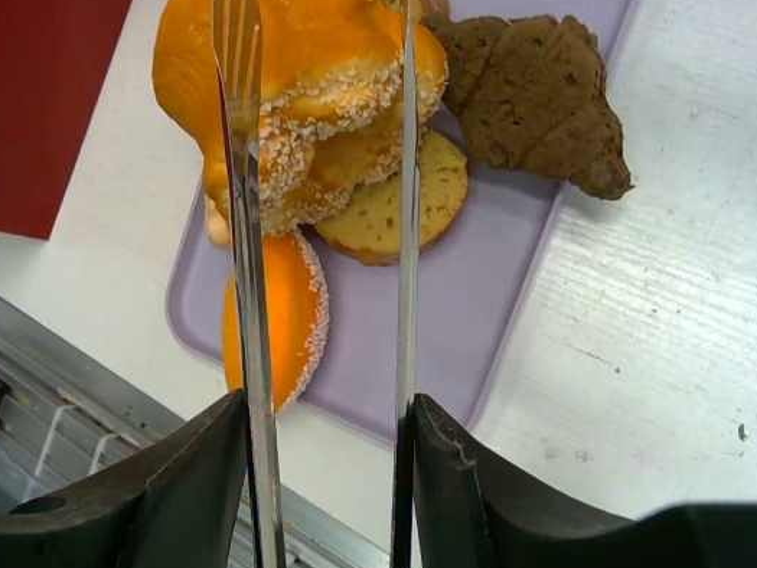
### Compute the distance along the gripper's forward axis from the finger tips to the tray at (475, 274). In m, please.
About 0.148 metres, forward only.

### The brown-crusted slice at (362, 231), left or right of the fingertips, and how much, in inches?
Something like 0.4 inches to the right.

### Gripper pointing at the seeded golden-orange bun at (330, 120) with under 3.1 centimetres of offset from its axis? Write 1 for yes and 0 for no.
1

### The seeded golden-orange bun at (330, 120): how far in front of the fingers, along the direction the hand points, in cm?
Approx. 12.2 centimetres.

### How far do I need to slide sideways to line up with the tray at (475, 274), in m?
Should be 0.074 metres to the right.

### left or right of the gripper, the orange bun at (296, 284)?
Confirmed: left.

